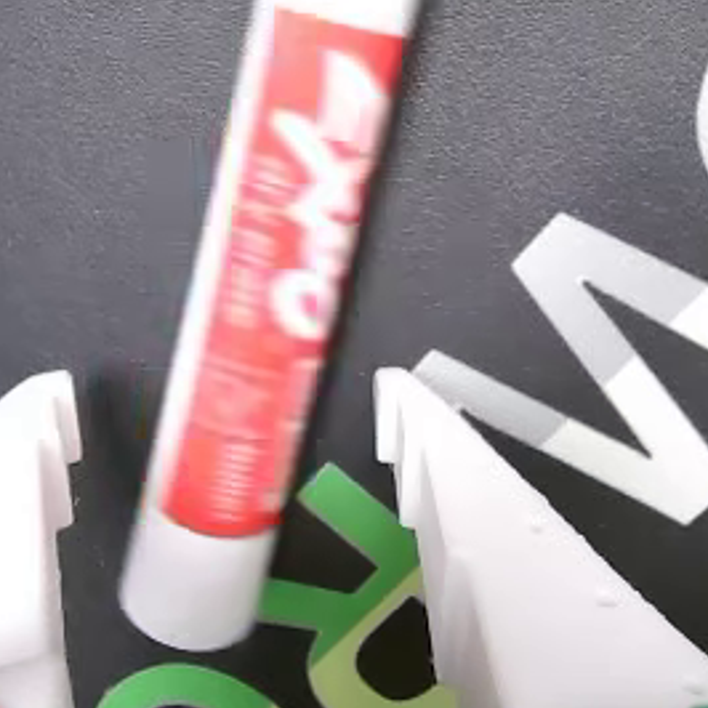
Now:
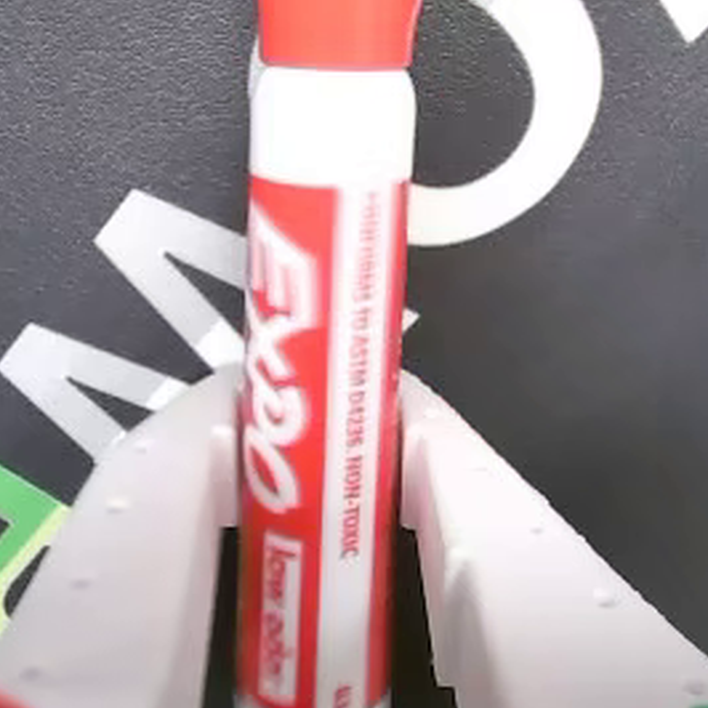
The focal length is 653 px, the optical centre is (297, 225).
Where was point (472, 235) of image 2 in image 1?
out of view
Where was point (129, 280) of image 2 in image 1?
[517, 306]
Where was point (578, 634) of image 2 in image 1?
on the gripper
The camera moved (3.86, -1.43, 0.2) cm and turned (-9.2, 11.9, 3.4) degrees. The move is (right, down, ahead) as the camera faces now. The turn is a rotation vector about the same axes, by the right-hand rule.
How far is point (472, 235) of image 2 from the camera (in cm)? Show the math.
Same point in image 1: out of view, so can't triangulate
Depth ≈ 9.9 cm
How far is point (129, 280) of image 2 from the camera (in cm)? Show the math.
Same point in image 1: (517, 306)
Lens distortion: small
Corrected for the turn = (517, 306) rotated by (9.2, -11.9, -3.4) degrees = (374, 191)
Disparity in x = 374 - 129 = 245 px
Pixels from centre = 374 - 297 = 77 px
Depth = (focal length · move right - pixels from centre · move ahead) / disparity = (653 · 3.86 - 77 · 0.2) / 245 = (2520.58 - 15.4) / 245 = 2505.18 / 245 = 10.2 cm
